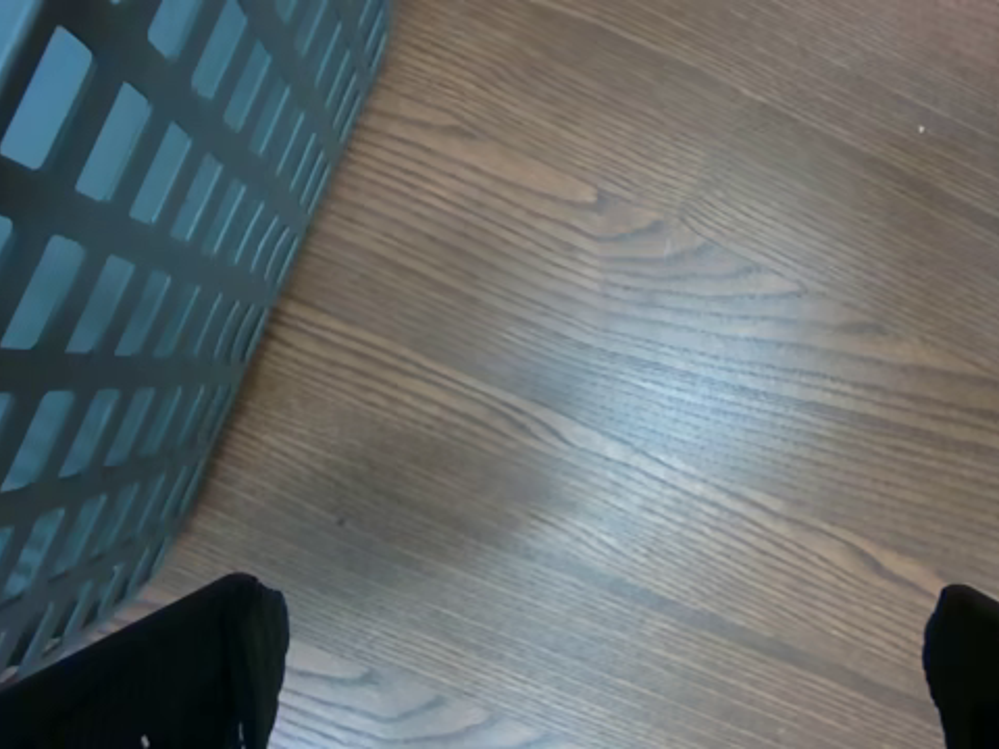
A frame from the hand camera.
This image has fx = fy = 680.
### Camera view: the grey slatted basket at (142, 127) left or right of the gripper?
The answer is left.

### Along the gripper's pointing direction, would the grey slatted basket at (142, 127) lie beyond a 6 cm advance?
yes

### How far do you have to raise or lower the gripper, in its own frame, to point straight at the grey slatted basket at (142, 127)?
Shift 5.5 cm up.

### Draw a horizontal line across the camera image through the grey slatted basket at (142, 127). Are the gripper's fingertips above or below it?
In the camera image, the gripper's fingertips are below the grey slatted basket at (142, 127).

